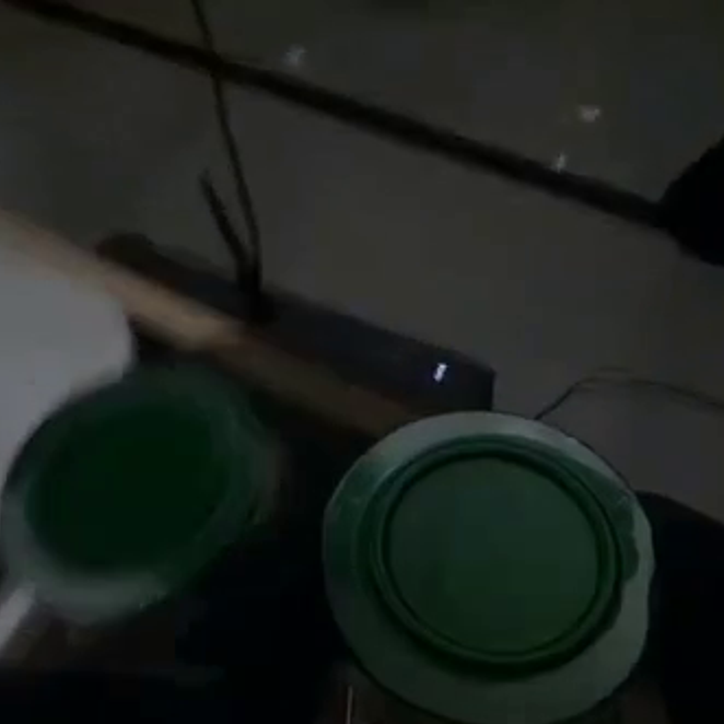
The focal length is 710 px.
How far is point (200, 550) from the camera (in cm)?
11.2
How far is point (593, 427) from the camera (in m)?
1.246
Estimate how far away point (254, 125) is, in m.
1.695
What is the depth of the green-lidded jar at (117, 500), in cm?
11.4
